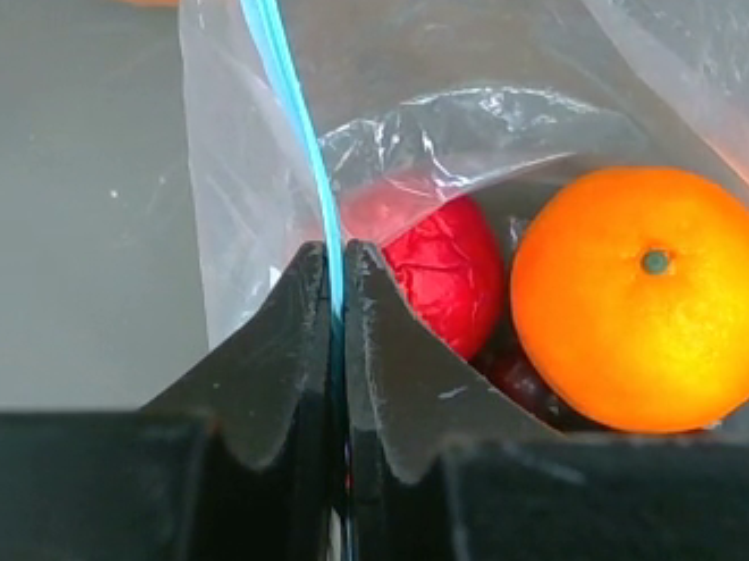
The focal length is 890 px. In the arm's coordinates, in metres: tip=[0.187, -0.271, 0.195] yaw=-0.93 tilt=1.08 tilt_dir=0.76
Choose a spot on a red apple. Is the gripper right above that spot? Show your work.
Red apple: at (441, 269)
Spot straight below the gripper: (454, 295)
Offset right in the picture ≈ 0.002 m
Offset up in the picture ≈ 0.006 m
Picture right, in the arm's axes = (cos(yaw), sin(yaw)) = (cos(-0.93), sin(-0.93)) = (0.598, -0.802)
Picture up, in the arm's axes = (-sin(yaw), cos(yaw)) = (0.802, 0.598)
Move = offset right · picture right + offset up · picture up = 0.002 · (0.598, -0.802) + 0.006 · (0.802, 0.598) = (0.006, 0.002) m
Goal = tip + move = (0.187, -0.271) + (0.006, 0.002) = (0.193, -0.269) m
Length of the move = √(0.006² + 0.002²) = 0.006 m
Lined up (within 0.02 m)? 0.006 < 0.02, so yes
